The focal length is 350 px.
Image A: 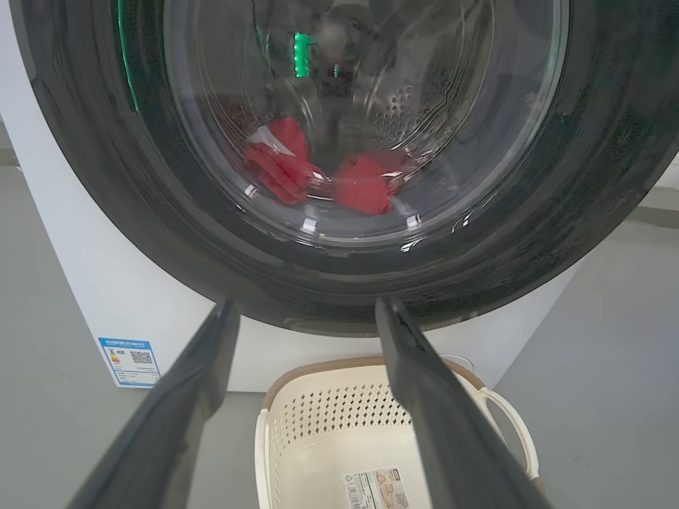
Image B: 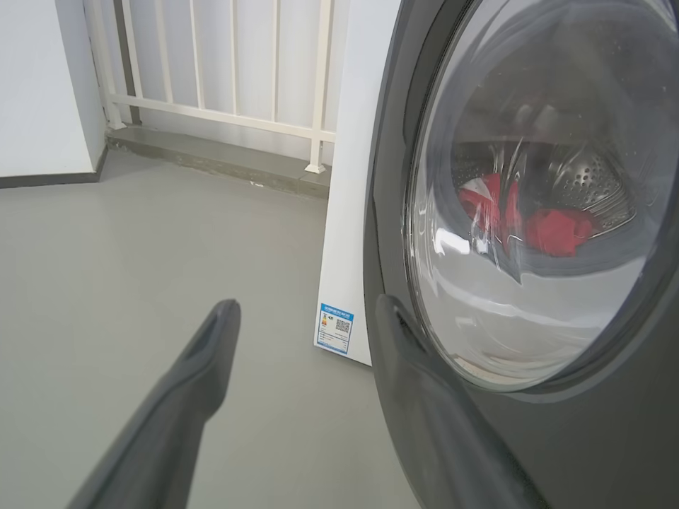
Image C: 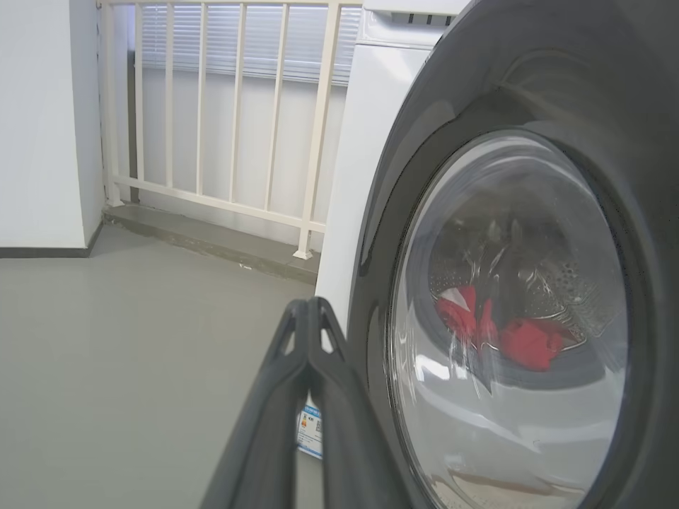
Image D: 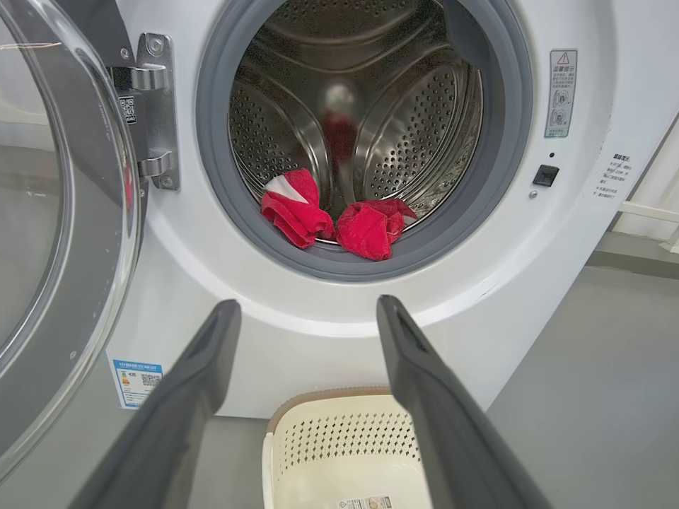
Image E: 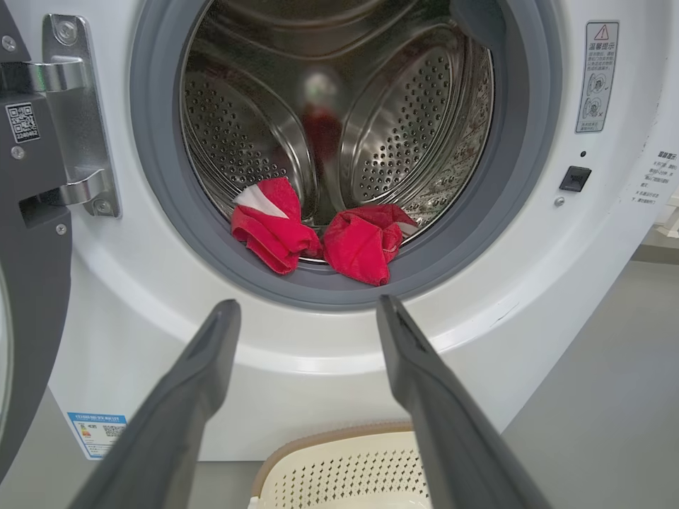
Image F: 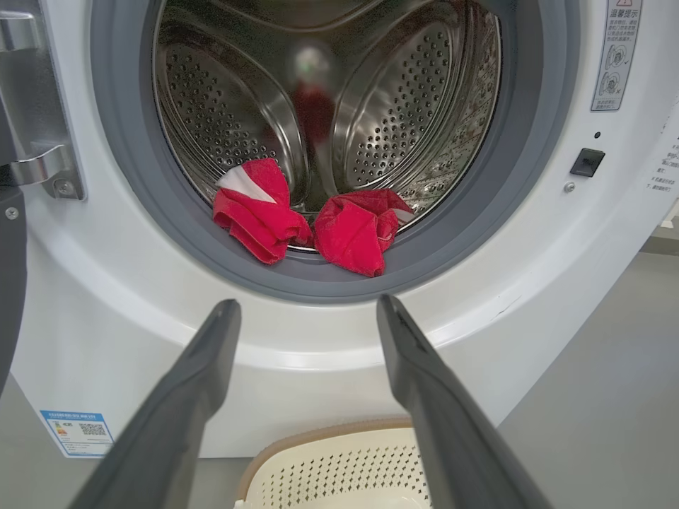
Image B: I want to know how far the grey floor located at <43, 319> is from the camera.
About 637mm
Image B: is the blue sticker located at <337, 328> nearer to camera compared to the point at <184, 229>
Yes
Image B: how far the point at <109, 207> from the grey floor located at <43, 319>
About 515mm
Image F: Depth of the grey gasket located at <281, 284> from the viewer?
About 304mm
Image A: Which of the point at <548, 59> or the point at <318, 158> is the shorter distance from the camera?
The point at <548, 59>
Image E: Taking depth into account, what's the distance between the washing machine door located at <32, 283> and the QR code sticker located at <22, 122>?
About 91mm
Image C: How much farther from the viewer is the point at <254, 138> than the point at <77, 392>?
About 596mm
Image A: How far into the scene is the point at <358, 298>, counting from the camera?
About 337mm
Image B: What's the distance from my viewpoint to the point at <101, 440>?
About 465mm
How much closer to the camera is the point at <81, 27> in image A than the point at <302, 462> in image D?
282mm
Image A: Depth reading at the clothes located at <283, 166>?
About 364mm
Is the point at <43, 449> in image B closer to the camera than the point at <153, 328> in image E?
No
